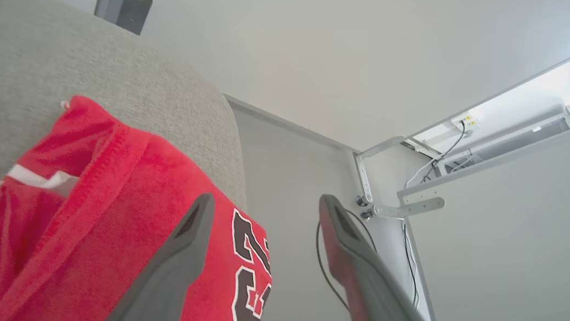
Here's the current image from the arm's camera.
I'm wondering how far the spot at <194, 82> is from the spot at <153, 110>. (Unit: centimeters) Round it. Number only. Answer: 8
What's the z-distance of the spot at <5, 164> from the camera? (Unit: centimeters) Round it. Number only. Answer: 16
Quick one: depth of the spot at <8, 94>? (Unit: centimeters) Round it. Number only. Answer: 17
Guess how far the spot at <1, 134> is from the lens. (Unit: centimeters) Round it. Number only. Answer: 16
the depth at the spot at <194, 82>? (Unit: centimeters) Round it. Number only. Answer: 32
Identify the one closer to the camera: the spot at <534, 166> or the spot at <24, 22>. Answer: spot at <24, 22>
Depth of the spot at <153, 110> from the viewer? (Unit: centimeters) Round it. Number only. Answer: 26
